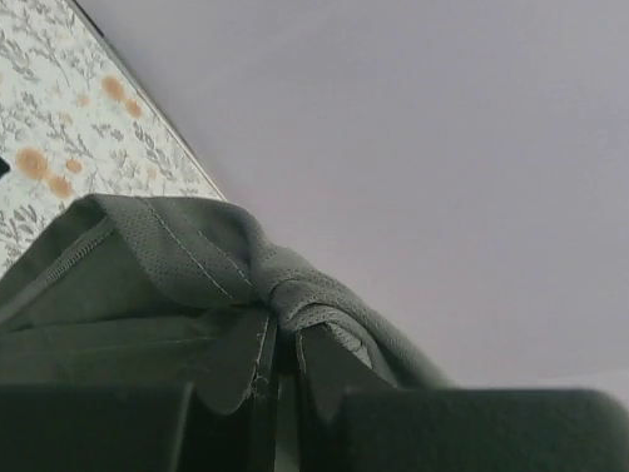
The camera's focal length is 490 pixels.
Weighing the spot at pixel <447, 87> against the spot at pixel <18, 119> for camera distance, the nearer is the spot at pixel <18, 119>.
Weighing the spot at pixel <549, 162> against the spot at pixel <85, 190> for camera distance, the nearer is the spot at pixel <85, 190>.
The vector from the spot at pixel <447, 87> to the spot at pixel <252, 35> has a length of 28.5 cm.
